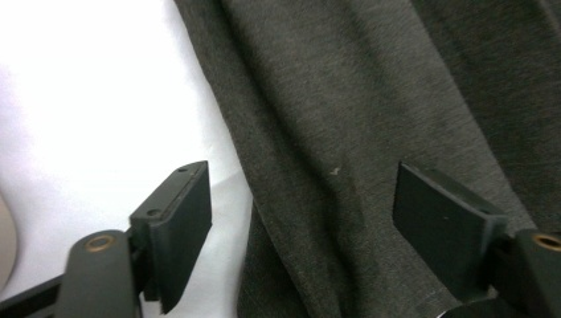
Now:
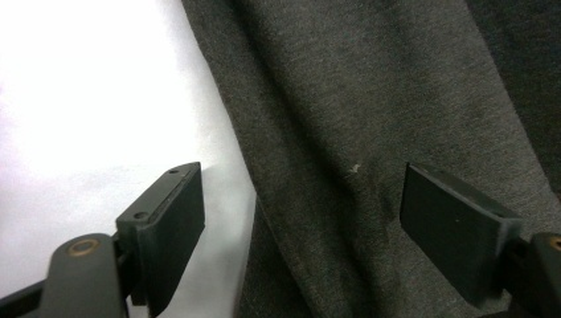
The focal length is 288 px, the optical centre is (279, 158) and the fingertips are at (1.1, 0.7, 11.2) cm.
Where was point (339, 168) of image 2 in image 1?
[321, 171]
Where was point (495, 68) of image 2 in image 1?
[455, 85]
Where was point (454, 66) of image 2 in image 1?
[419, 85]
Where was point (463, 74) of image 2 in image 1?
[427, 91]
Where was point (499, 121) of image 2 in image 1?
[461, 130]
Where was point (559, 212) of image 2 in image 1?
[520, 209]
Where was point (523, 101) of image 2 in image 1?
[483, 113]
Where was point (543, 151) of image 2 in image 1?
[505, 157]
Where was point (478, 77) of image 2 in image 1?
[440, 93]
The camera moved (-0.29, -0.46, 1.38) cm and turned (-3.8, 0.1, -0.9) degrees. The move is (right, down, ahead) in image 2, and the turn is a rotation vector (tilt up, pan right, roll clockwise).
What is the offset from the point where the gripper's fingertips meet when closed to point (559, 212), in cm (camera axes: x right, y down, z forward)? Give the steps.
Match in image 1: (520, 209)
Lens distortion: small
Without the rotation = (520, 209) rotated by (3.8, -0.1, 0.9) degrees = (516, 193)
Disparity in x = 516 - 559 = -43 px
Pixels from centre = 516 - 279 = 237 px
Depth = (focal length * move right - pixels from centre * move ahead) / disparity = (288 * (-0.29) - 237 * 1.38) / (-43) = (-83.52 - 327.06) / (-43) = -410.58 / (-43) = 9.5 cm
Right of the camera = (x - centre x) * depth / focal length = (559 - 279) * 9.5 / 288 = 9.2 cm
Down from the camera = (y - centre y) * depth / focal length = (212 - 158) * 9.5 / 288 = 1.8 cm
Offset = (right, down, depth) - fingertips = (9.2, 1.8, 9.5) - (1.1, 0.7, 11.2) = (8.1, 1.1, -1.7) cm
Between the fingers? no
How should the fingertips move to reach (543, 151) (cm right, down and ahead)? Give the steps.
Match in image 1: (505, 157)
Lens distortion: small
Without the rotation = (505, 157) rotated by (3.8, -0.1, 0.9) degrees = (505, 141)
Disparity in x = 505 - 543 = -38 px
Pixels from centre = 505 - 279 = 226 px
Depth = (focal length * move right - pixels from centre * move ahead) / disparity = (288 * (-0.29) - 226 * 1.38) / (-38) = (-83.52 - 311.88) / (-38) = -395.4 / (-38) = 10.4 cm
Right of the camera ≈ 9.7 cm
Down from the camera ≈ -0.2 cm
Offset = (right, down, depth) - fingertips = (9.7, -0.2, 10.4) - (1.1, 0.7, 11.2) = (8.6, -0.9, -0.8) cm
Between the fingers? no
